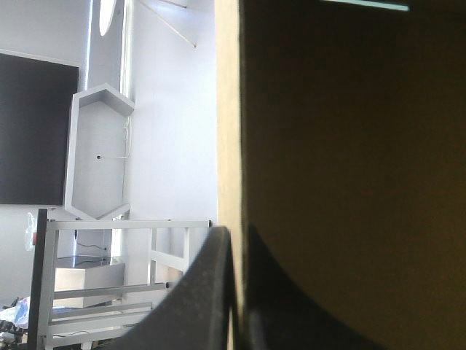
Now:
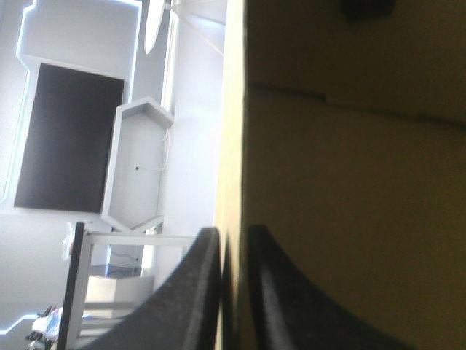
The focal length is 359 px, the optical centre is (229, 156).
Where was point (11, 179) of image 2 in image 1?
out of view
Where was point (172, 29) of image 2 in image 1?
[126, 11]
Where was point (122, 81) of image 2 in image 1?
[76, 69]
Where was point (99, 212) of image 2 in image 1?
[61, 203]
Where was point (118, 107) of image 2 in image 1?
[74, 95]
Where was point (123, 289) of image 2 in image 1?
[93, 277]
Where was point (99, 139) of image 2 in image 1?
[55, 129]
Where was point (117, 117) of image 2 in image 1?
[73, 105]
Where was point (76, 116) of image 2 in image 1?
[29, 105]
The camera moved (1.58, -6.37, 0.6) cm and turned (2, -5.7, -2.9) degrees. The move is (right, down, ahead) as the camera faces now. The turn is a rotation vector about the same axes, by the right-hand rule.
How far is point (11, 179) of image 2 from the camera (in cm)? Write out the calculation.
In image 1: out of view, so can't triangulate
Depth: about 507.2 cm
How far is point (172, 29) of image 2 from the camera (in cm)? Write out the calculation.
In image 1: (126, 11)
Lens distortion: small
Corrected for the turn = (126, 11) rotated by (-2, 5.7, 2.9) degrees = (172, 24)
Disparity in y = 24 - 29 = -5 px, too small to triangulate
Depth: about 589.6 cm
